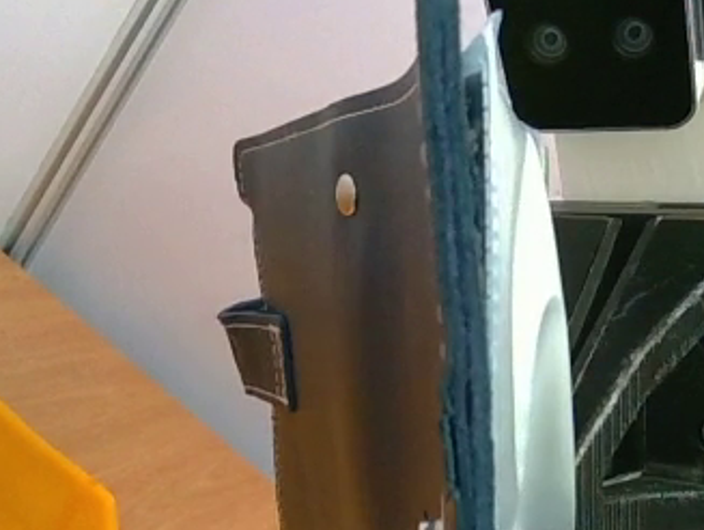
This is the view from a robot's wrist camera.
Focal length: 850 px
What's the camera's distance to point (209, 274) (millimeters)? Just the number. 891
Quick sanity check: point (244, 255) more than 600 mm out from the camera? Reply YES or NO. YES
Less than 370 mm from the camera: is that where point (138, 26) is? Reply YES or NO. NO
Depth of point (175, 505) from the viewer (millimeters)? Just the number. 710
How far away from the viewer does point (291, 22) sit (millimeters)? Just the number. 854
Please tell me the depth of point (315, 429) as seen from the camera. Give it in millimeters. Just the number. 153
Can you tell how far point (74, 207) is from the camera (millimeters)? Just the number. 946
